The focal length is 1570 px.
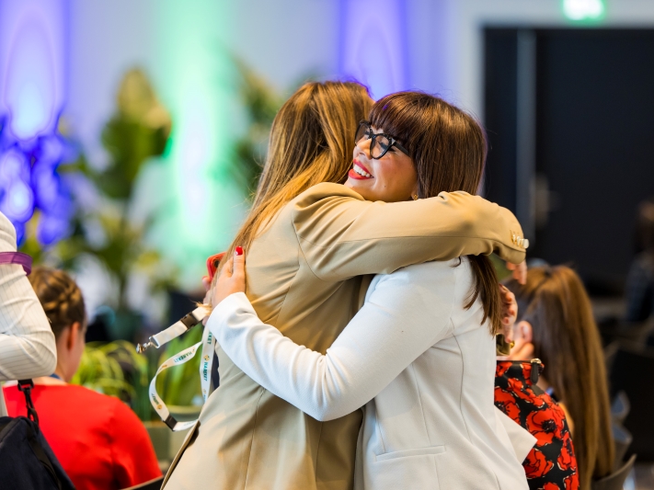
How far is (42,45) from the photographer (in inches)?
532

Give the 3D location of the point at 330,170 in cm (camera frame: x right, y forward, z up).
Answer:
(1, 302, 14)

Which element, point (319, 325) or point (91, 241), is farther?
point (91, 241)

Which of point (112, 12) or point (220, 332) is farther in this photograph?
point (112, 12)

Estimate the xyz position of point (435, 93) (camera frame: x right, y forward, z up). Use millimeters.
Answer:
(206, 2988, 288)

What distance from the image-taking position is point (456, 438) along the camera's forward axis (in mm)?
2637

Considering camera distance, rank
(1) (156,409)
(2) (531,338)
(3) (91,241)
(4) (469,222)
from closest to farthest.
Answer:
1. (4) (469,222)
2. (1) (156,409)
3. (2) (531,338)
4. (3) (91,241)

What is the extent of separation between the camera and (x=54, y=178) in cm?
1069

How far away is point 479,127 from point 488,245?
1.21 ft

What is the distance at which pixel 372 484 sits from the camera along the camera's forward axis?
259cm

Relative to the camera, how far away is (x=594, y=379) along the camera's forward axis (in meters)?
4.15

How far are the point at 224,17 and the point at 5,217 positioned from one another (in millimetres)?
11118

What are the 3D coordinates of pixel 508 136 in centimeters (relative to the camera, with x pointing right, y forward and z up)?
(164, 1424, 98)

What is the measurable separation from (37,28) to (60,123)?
11.2 feet

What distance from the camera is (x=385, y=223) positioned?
2.52 metres

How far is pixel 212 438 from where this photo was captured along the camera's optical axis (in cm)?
274

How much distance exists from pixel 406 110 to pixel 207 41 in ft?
36.9

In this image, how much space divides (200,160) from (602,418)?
996cm

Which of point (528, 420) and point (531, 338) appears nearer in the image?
point (528, 420)

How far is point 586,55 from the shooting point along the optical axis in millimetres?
14197

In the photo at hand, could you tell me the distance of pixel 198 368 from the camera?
15.5 feet

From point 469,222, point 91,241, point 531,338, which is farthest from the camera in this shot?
point 91,241

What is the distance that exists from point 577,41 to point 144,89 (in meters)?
4.61
